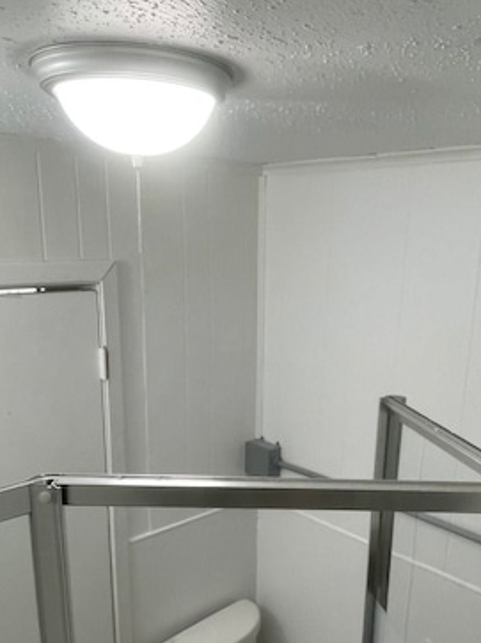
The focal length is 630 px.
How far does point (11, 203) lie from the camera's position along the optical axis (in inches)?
59.5

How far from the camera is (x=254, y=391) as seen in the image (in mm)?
2034

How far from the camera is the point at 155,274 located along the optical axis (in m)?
1.76

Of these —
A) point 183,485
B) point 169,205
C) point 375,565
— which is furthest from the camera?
point 169,205

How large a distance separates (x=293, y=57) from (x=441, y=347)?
97 cm

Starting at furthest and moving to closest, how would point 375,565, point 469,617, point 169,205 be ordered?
point 169,205 > point 469,617 > point 375,565

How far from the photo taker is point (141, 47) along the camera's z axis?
758mm

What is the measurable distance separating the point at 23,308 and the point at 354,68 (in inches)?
39.5

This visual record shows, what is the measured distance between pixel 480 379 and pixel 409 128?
602 mm

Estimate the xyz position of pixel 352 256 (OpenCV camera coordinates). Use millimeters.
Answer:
(312, -164, 1753)

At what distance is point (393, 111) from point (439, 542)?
3.39 ft

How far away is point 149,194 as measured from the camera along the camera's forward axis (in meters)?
1.73

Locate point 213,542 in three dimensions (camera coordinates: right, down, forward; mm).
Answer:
(-81, 715, 1944)

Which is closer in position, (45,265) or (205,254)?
(45,265)

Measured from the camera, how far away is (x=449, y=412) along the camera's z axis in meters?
1.53

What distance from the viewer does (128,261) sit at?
1.71 meters

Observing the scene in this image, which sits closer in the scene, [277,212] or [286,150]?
[286,150]

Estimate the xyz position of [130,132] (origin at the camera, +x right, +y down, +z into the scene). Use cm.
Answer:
(-14, -24, 88)

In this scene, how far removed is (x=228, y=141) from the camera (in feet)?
4.78

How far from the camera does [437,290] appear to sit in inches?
61.6

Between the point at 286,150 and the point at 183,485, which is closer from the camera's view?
the point at 183,485

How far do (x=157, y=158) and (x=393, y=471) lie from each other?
1002 millimetres

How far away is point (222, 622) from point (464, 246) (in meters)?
1.34
